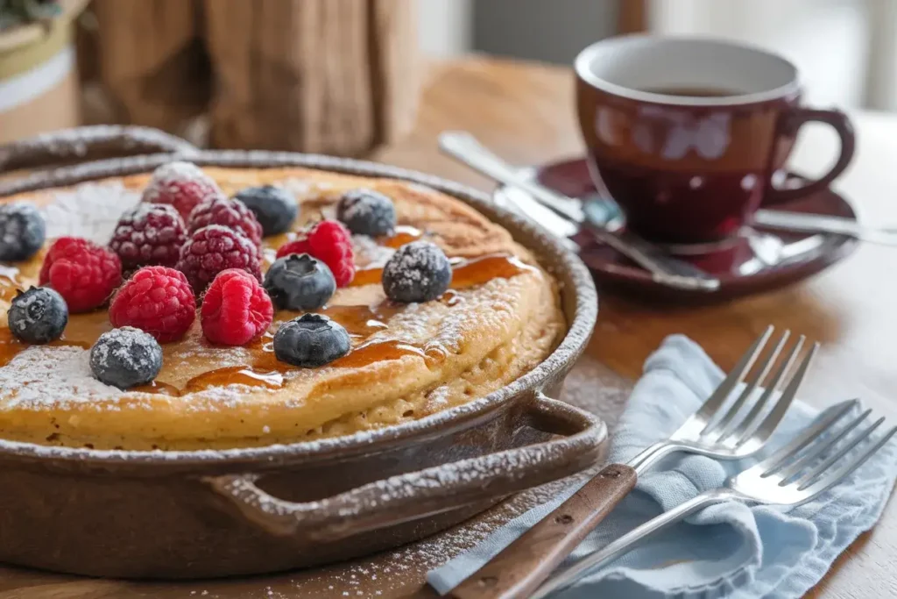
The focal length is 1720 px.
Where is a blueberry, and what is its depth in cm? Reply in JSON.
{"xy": [310, 341], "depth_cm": 45.8}
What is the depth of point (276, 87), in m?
0.751
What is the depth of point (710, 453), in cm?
48.8
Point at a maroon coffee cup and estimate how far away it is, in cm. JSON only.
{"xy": [694, 132], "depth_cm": 59.9}
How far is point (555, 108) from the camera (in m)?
0.812
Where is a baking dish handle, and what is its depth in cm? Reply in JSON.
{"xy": [426, 481], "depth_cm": 41.5}
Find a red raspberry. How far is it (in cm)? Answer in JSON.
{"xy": [155, 303], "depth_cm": 46.7}
